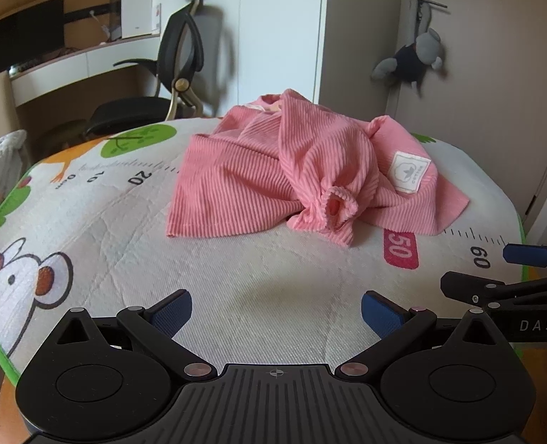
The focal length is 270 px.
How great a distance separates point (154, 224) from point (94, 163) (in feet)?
0.873

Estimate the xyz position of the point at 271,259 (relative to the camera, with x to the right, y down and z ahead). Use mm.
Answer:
(-2, 30, 213)

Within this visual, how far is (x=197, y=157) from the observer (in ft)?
0.883

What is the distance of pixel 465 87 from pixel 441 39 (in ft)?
0.710

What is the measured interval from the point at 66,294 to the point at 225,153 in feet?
0.650

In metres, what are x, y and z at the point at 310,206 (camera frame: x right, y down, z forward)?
(0.029, -0.012, 0.214)

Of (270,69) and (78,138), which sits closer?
(270,69)

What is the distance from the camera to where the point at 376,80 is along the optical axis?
0.919 metres

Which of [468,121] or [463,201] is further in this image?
[468,121]

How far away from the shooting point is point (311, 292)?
7.46 inches

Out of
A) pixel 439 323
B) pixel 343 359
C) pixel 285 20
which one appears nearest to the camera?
pixel 439 323

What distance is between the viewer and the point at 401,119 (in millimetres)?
1044

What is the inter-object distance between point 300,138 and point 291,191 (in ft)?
0.225

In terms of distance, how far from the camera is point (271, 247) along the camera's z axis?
0.736ft

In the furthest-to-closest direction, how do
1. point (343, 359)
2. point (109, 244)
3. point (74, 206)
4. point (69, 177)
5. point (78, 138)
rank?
1. point (78, 138)
2. point (69, 177)
3. point (74, 206)
4. point (109, 244)
5. point (343, 359)

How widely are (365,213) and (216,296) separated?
159 mm

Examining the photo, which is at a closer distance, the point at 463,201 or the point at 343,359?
the point at 343,359

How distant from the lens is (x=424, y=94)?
35.79 inches

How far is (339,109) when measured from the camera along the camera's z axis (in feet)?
2.770

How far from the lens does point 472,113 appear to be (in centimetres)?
79.6

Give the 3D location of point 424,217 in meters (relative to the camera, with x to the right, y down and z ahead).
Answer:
(0.150, -0.005, 0.237)

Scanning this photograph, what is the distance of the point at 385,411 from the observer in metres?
0.043

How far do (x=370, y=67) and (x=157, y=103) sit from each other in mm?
873
